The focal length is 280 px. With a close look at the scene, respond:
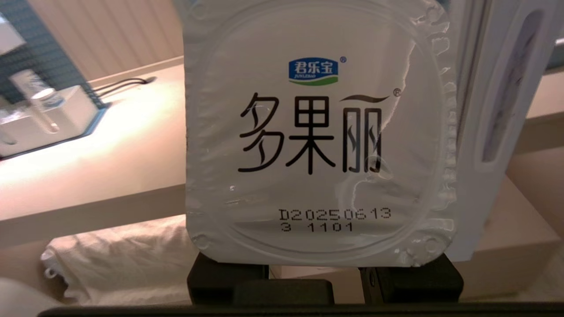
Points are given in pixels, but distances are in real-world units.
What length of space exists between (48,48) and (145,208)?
604 millimetres

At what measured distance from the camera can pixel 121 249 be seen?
3.149 ft

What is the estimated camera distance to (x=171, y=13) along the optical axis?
987 mm

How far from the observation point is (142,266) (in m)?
0.97

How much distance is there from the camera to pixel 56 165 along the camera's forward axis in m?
0.77

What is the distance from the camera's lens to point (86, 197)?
0.63 meters

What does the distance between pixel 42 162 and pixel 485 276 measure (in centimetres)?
142.6

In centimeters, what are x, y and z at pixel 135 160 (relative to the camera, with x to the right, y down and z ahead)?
(-35.7, 0.2, 69.2)

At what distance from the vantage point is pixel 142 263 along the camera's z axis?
38.04 inches

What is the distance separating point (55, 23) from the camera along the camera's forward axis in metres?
1.00

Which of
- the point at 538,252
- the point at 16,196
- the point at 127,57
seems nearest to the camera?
the point at 16,196

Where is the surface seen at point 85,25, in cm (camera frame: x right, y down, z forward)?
(-71.0, -48.4, 102.1)

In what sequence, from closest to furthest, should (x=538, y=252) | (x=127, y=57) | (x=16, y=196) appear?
(x=16, y=196)
(x=538, y=252)
(x=127, y=57)

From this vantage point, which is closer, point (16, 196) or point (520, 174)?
point (16, 196)

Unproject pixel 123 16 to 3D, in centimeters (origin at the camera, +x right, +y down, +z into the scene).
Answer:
(-56.7, -51.0, 101.3)

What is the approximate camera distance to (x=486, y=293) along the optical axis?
1.06m

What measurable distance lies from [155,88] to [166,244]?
532 mm

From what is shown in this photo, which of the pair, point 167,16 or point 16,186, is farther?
point 167,16

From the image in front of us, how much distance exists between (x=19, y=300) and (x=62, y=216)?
566 millimetres

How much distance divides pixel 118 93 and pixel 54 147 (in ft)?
0.98

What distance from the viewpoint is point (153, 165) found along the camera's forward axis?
2.157ft

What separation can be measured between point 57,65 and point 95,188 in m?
0.48

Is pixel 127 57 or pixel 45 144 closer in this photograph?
pixel 45 144
